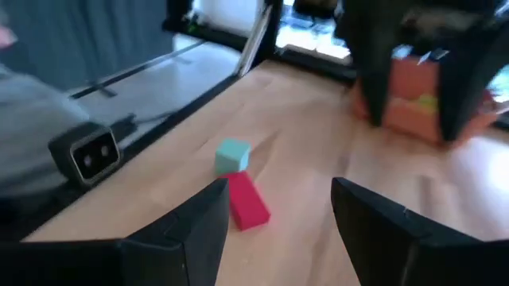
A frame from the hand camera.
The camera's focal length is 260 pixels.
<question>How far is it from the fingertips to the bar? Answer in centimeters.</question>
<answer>14.6cm in a straight line.</answer>
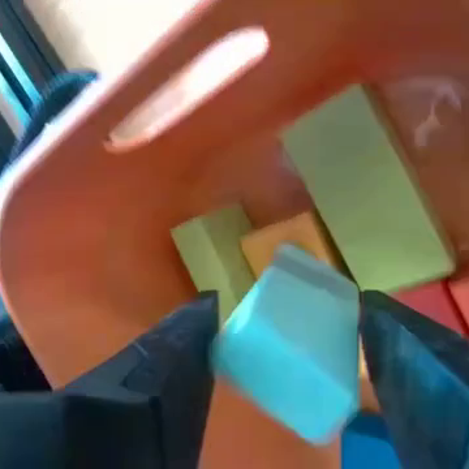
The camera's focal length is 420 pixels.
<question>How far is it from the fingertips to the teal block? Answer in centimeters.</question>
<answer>2.8cm in a straight line.</answer>
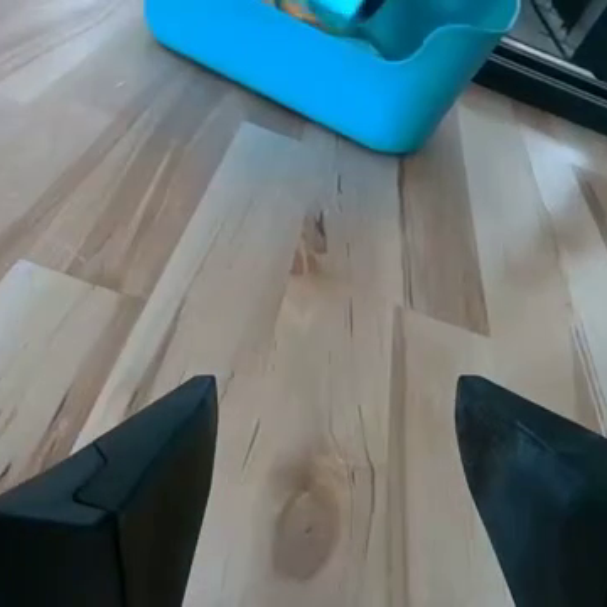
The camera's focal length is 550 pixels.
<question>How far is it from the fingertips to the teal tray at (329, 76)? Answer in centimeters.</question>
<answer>21.7cm in a straight line.</answer>
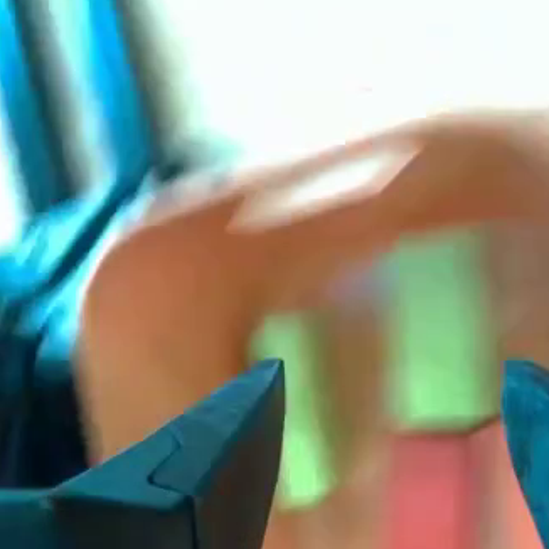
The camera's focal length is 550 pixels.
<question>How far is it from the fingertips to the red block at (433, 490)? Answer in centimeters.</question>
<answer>8.8cm in a straight line.</answer>
